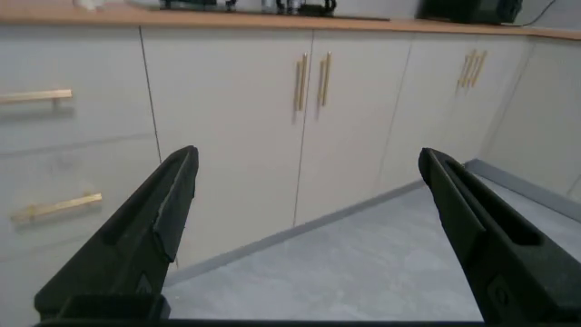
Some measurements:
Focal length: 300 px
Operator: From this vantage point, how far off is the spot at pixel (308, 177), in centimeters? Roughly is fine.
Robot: Depth: 109 centimeters.
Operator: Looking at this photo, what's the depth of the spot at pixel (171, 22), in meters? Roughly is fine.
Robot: 0.57 meters from the camera.
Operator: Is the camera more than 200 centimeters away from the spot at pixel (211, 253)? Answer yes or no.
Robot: No
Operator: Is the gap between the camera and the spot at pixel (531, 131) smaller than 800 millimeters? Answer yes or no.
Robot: No
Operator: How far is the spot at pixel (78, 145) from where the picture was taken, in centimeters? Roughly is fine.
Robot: I'd say 60 centimeters.
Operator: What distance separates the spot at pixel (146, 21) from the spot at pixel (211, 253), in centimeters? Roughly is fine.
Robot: The distance is about 71 centimeters.
